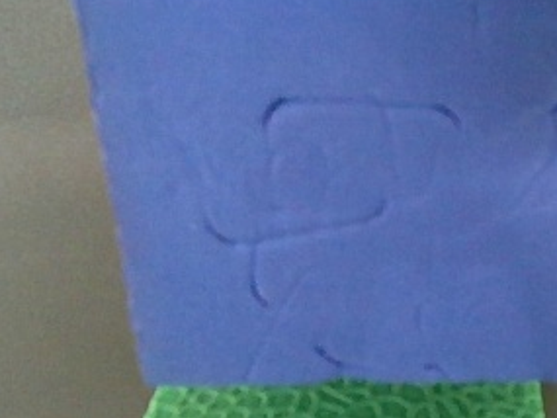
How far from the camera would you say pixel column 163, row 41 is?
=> 0.074 meters
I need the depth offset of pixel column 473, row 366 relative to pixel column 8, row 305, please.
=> -0.092 meters
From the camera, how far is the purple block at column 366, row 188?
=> 0.078 meters
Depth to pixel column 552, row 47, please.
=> 0.067 meters
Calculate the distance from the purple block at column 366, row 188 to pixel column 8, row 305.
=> 0.124 meters
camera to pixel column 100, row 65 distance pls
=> 0.076 meters
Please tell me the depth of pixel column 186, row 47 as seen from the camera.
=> 0.074 meters
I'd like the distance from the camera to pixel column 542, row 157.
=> 0.073 meters
